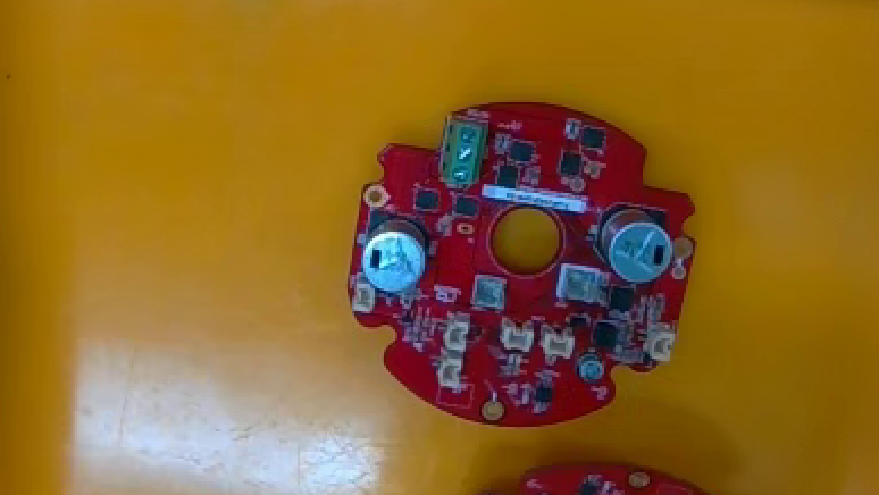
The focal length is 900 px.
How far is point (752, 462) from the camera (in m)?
0.273
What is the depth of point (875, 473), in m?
0.273
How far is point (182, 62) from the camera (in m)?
0.238
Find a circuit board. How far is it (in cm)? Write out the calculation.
Position in the image: (425, 250)
Opposite edges: (354, 238), (684, 290)
Size in pixels = √((684 − 354)² + (290 − 238)²) = 334 px
Physical size ≈ 9.2 cm
Depth = focal length × physical size ÷ size in pixels = 900 × 9.2 ÷ 334 = 24.8 cm
